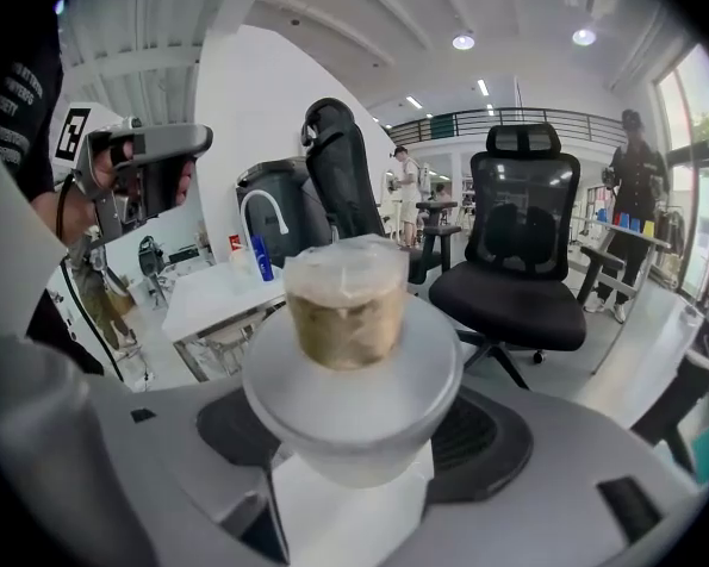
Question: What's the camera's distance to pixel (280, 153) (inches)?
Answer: 71.9

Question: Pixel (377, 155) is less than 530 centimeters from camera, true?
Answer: Yes.

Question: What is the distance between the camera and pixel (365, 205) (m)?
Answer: 0.630

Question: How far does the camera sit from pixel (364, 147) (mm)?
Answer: 490

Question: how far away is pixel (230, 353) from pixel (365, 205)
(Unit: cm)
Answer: 130.2

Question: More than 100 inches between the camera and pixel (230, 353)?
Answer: No.

